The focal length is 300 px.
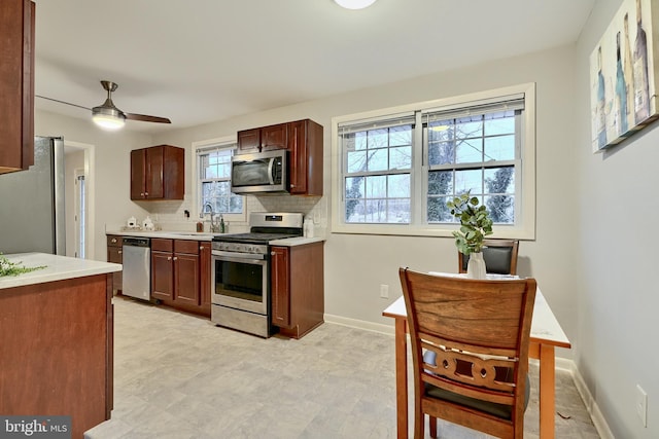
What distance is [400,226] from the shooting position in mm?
3006

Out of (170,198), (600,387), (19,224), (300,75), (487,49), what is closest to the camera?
(600,387)

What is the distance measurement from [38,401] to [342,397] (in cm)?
155

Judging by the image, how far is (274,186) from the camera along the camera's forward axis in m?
3.24

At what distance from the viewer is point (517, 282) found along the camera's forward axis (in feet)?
3.07

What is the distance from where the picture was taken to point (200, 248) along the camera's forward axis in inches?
134

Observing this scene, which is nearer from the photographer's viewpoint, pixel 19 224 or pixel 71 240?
pixel 19 224

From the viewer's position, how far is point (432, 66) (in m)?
2.70

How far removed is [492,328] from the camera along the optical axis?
3.32 feet

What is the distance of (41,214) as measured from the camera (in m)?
2.11

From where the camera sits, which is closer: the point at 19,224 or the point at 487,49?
the point at 19,224

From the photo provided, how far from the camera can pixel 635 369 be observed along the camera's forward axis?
1.32 m

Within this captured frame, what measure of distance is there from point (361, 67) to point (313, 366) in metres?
2.58

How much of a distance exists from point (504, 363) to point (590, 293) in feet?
4.55

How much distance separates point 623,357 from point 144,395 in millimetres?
2692

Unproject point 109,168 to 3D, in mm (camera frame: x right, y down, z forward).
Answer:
(-3225, -755, 4441)

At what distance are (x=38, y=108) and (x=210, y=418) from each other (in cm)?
430

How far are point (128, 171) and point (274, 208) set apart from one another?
267cm

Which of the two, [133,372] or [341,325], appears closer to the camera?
[133,372]

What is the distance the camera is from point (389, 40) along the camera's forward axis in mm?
2303

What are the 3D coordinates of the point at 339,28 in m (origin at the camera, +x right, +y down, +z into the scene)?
(0.07, -1.36, 2.15)

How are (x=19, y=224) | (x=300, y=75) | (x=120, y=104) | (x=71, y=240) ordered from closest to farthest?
(x=19, y=224) < (x=300, y=75) < (x=120, y=104) < (x=71, y=240)

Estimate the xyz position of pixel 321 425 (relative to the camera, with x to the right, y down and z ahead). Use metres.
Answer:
(-0.04, 1.16, 1.70)
